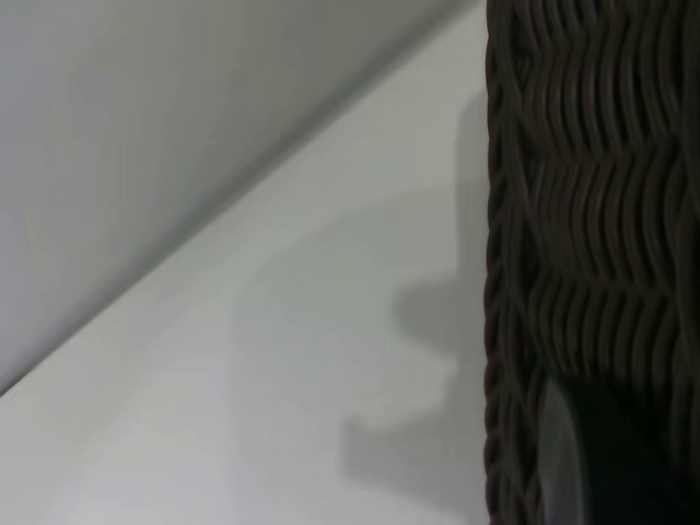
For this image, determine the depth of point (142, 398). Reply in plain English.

351 millimeters.

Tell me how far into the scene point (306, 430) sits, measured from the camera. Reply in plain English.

I'd say 327 millimeters.

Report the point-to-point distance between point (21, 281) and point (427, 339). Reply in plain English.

About 204 millimeters.

